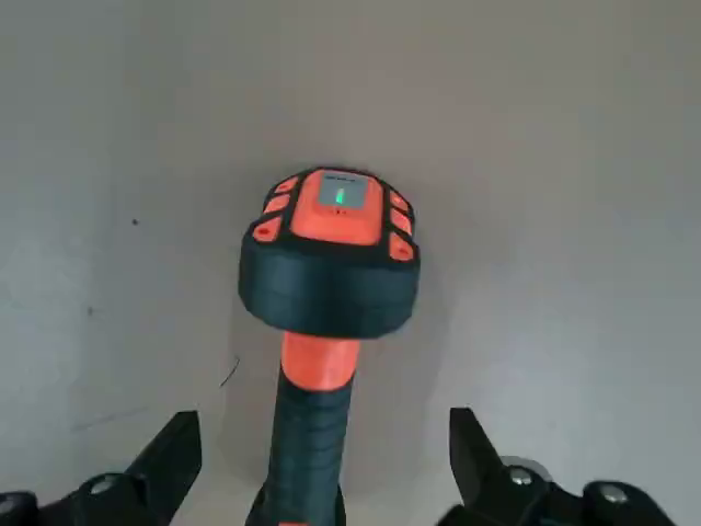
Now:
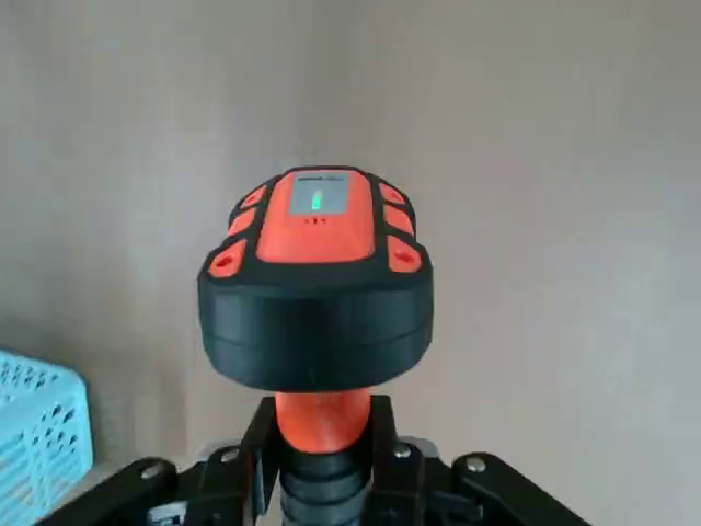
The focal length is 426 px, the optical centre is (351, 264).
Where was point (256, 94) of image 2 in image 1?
[26, 73]
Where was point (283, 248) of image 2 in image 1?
moved
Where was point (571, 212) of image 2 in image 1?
[558, 291]
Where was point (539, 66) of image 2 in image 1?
[506, 71]
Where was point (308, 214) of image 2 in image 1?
moved
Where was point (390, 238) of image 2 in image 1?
moved
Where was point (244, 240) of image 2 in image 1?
moved
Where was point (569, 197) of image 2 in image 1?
[554, 269]
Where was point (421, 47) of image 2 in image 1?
[328, 24]
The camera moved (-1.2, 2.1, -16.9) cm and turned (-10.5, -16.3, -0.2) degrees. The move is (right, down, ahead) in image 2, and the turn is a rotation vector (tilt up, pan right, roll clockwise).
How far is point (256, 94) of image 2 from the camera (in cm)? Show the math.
Match in image 1: (26, 73)
Lens distortion: small
Corrected for the turn = (26, 73) rotated by (10.5, 16.3, 0.2) degrees = (168, 9)
Disparity in x = 168 - 256 = -88 px
Pixels from centre = 168 - 351 = -183 px
Depth = (focal length * move right - pixels from centre * move ahead) / disparity = (426 * (-1.2) - (-183) * (-16.9)) / (-88) = (-511.2 - 3092.7) / (-88) = -3603.9 / (-88) = 41.0 cm
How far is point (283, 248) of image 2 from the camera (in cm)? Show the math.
Match in image 1: it moved, so can't triangulate
Depth: about 12.1 cm
